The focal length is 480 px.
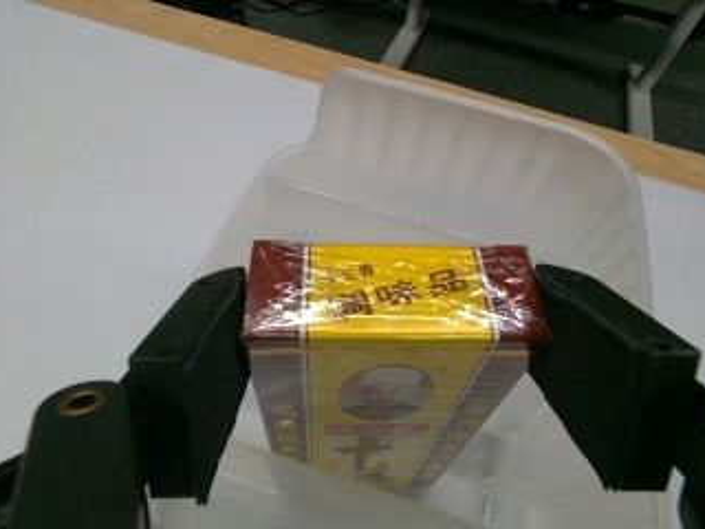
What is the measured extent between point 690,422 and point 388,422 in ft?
0.192

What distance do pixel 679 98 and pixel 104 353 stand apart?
6.220 ft

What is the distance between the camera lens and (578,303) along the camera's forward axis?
76mm

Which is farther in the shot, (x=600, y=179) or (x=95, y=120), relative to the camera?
(x=95, y=120)

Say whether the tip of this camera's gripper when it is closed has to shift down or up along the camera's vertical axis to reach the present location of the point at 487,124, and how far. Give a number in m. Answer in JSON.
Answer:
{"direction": "up", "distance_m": 0.064}

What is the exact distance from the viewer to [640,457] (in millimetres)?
68

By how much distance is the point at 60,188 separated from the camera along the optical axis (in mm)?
262

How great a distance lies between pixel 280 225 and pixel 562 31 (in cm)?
187.6

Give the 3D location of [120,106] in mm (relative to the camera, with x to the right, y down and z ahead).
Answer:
(-149, -101, 304)

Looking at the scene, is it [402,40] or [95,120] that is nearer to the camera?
[95,120]

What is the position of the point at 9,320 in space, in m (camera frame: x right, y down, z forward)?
(-0.156, 0.026, 0.216)

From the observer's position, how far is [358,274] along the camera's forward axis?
0.269 ft

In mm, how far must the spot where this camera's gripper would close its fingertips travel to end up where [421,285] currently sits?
31

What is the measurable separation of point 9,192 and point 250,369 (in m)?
0.247

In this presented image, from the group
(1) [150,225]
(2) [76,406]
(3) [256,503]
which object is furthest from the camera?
(1) [150,225]

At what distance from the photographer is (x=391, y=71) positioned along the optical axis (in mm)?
381

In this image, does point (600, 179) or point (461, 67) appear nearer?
point (600, 179)

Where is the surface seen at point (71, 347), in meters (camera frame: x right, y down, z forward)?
(-0.126, 0.037, 0.213)

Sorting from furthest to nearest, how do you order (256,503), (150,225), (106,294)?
(150,225), (106,294), (256,503)

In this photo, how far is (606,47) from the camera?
1.686 m

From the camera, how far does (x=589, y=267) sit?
0.186 meters

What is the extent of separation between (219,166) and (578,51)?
5.724 feet

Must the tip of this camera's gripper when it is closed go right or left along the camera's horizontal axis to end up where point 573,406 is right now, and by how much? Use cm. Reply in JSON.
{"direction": "right", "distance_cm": 2.8}

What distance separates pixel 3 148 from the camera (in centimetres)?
27.4

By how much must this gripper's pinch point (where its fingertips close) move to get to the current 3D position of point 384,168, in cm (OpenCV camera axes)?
(0.7, -5.1, 11.2)

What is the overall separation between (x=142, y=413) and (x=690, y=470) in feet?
0.241

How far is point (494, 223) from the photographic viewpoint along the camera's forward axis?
227 millimetres
